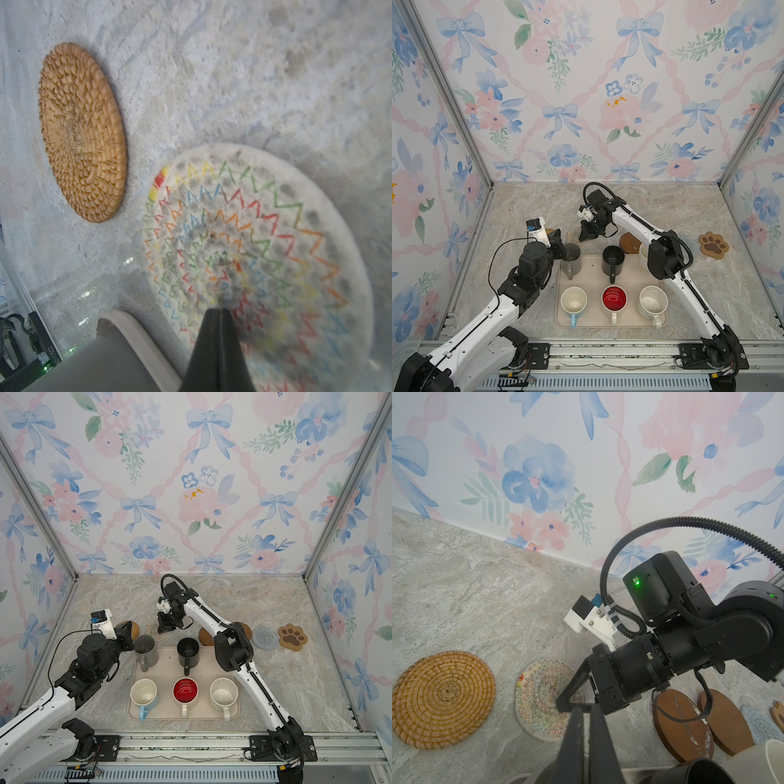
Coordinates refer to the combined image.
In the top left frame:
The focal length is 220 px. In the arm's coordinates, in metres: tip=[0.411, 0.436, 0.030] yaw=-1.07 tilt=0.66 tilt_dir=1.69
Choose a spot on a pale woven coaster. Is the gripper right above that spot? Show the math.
Pale woven coaster: pixel (277, 210)
Going straight down, the gripper lands at: (227, 306)
Offset right in the image ≈ 0.024 m
Offset up in the image ≈ 0.050 m
Image right, in the arm's axes = (cos(yaw), sin(yaw)) = (cos(-1.07), sin(-1.07)) = (0.480, -0.877)
Image up, in the arm's axes = (-sin(yaw), cos(yaw)) = (0.877, 0.480)
Move = offset right × image right + offset up × image up = 0.024 × (0.480, -0.877) + 0.050 × (0.877, 0.480) = (0.055, 0.003) m
Goal = tip + move = (0.411, 0.436) + (0.055, 0.003) = (0.466, 0.439) m
Distance to move = √(0.055² + 0.003²) = 0.055 m
Lined up (within 0.02 m)? 0.055 ≥ 0.02, so no
